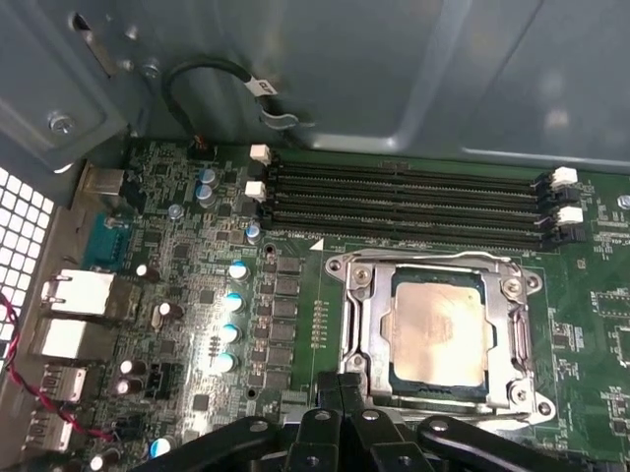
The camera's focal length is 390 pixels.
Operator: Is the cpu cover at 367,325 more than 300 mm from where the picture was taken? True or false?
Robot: False
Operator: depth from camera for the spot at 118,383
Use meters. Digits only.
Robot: 0.159
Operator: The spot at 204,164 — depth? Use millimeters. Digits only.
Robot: 206
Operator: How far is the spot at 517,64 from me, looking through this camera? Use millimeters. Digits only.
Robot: 144
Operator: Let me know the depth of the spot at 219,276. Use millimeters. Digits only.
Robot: 186
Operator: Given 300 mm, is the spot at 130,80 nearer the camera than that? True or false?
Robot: True
